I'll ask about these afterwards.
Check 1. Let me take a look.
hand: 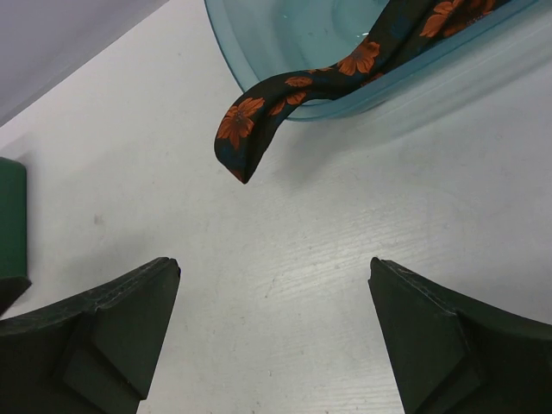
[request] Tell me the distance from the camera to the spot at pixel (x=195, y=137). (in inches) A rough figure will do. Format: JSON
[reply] {"estimate_in": 16}
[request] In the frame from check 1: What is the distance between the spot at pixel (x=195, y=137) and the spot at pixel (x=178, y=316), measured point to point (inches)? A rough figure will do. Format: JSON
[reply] {"estimate_in": 8}
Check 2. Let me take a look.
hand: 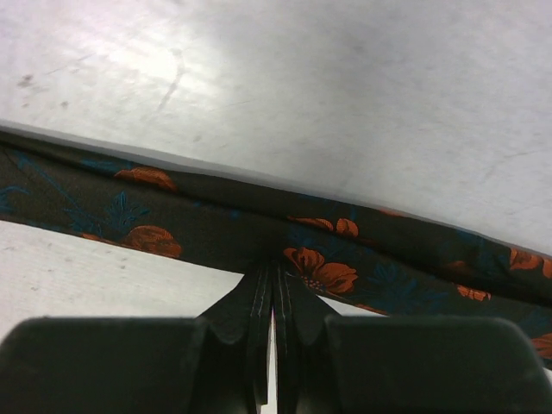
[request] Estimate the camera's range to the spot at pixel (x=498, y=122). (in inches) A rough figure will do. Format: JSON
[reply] {"estimate_in": 4}
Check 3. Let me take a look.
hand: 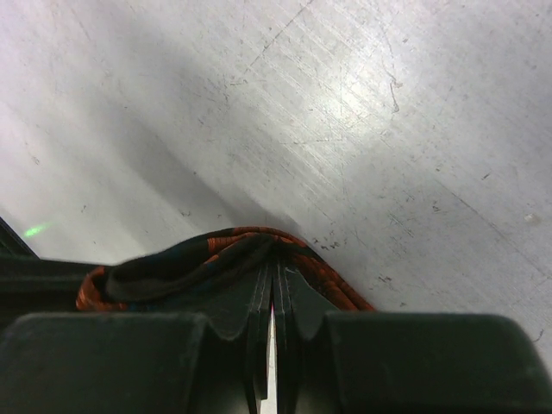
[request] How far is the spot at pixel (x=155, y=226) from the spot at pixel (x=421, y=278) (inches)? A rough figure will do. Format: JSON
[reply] {"estimate_in": 6}
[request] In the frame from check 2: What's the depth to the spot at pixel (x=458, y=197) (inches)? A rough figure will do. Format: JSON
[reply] {"estimate_in": 5}
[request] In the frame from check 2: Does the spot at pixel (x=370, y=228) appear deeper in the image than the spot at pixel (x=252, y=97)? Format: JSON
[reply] {"estimate": true}
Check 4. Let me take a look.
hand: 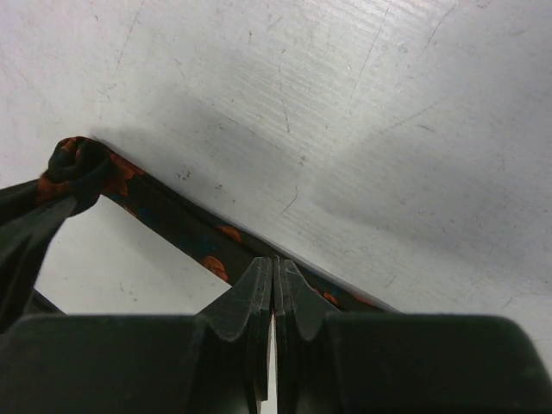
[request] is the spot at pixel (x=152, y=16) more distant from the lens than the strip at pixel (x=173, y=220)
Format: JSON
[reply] {"estimate": false}
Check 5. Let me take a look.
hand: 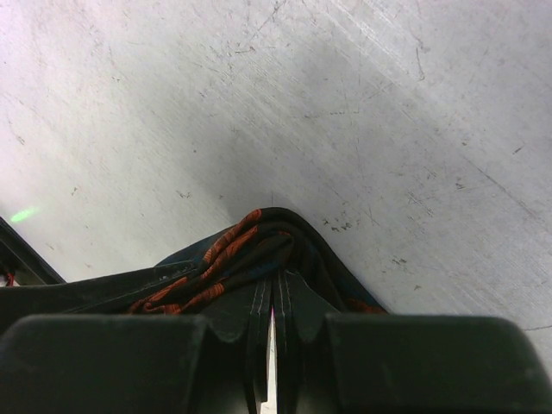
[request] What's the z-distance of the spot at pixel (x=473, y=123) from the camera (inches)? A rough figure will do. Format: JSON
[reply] {"estimate_in": 4}
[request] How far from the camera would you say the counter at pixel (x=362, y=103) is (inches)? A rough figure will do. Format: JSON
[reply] {"estimate_in": 4}
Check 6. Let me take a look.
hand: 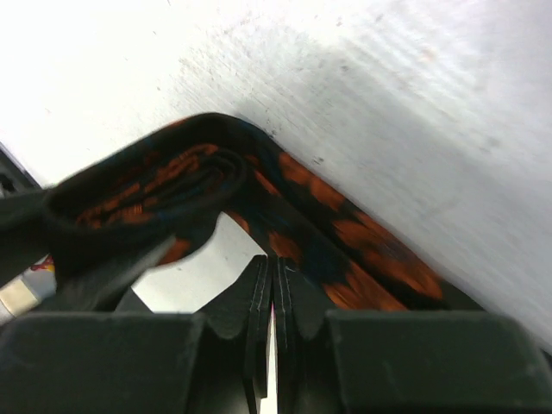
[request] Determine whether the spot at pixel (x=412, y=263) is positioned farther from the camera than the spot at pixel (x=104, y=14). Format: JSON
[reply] {"estimate": false}
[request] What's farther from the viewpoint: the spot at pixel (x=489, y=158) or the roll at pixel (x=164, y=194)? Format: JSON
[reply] {"estimate": "roll at pixel (x=164, y=194)"}
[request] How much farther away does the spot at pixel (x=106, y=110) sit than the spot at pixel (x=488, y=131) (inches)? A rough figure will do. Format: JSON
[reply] {"estimate_in": 5}
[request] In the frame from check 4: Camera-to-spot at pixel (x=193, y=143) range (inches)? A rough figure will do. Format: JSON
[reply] {"estimate_in": 8}
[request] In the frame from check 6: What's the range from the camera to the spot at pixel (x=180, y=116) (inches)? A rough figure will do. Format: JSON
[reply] {"estimate_in": 7}
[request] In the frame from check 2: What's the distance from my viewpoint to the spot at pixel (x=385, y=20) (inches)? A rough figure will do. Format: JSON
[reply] {"estimate_in": 4}
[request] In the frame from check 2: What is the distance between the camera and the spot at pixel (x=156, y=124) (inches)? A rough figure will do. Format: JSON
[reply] {"estimate_in": 4}
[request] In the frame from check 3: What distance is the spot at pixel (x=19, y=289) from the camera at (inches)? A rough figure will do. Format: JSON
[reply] {"estimate_in": 4}
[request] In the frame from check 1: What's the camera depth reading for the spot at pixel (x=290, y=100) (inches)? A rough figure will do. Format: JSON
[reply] {"estimate_in": 10}
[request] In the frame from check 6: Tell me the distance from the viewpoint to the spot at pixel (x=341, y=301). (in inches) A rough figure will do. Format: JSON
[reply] {"estimate_in": 6}
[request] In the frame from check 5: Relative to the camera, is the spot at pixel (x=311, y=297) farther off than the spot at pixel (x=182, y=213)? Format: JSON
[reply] {"estimate": false}
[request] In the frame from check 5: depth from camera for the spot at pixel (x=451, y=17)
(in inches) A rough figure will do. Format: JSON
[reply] {"estimate_in": 3}
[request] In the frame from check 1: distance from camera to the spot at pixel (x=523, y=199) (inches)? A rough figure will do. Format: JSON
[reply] {"estimate_in": 9}
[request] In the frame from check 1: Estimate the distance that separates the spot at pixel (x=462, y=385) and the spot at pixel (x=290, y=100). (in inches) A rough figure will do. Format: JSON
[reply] {"estimate_in": 8}
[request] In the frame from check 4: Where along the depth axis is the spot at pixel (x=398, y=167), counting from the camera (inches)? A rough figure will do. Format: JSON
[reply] {"estimate_in": 6}
